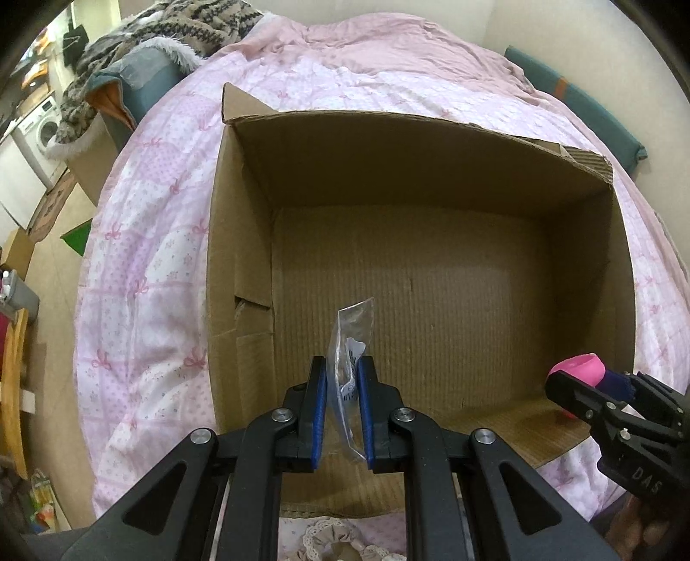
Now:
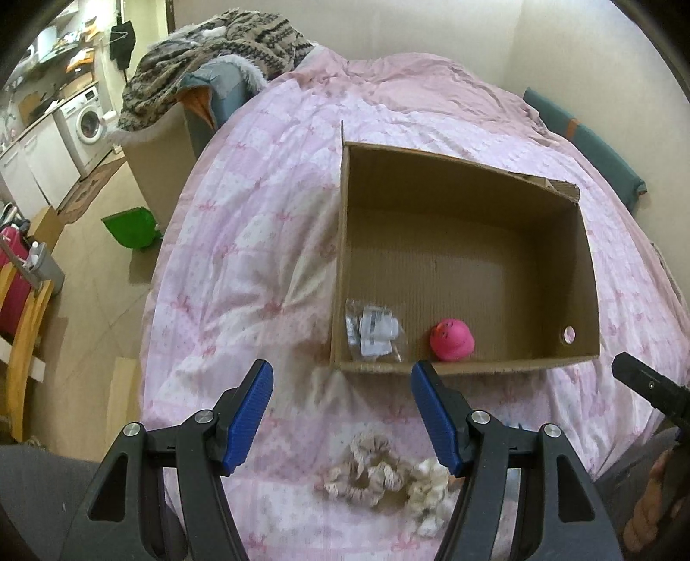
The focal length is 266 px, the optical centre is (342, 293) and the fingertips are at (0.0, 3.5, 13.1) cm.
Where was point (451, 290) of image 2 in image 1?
[436, 316]
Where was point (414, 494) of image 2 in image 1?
out of view
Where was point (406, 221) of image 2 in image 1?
[364, 217]
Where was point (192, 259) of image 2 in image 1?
[102, 306]
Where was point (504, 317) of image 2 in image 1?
[509, 342]
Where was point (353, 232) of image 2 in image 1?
[283, 244]
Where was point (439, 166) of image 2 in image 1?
[396, 131]
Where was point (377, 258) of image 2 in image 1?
[322, 283]
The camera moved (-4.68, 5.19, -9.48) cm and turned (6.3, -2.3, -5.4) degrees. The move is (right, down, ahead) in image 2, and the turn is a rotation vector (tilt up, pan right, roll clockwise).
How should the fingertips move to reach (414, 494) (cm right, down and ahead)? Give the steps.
In image 1: out of view, so can't triangulate
Depth ≈ 16.6 cm
Right of the camera ≈ 5.9 cm
Down from the camera ≈ 16.4 cm
From the fingertips = (right, down, depth) - fingertips = (5.9, 16.4, 16.6) - (0.0, 3.5, 13.1) = (5.9, 12.9, 3.5) cm
Between the fingers? no
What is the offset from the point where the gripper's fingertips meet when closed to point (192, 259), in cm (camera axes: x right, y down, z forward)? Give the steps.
In image 1: (102, 306)
Lens distortion: too large to triangulate
Depth ≈ 28.5 cm
Right of the camera ≈ -18.3 cm
Down from the camera ≈ -4.1 cm
From the fingertips = (right, down, depth) - fingertips = (-18.3, -4.1, 28.5) - (0.0, 3.5, 13.1) = (-18.3, -7.6, 15.4) cm
Between the fingers? no
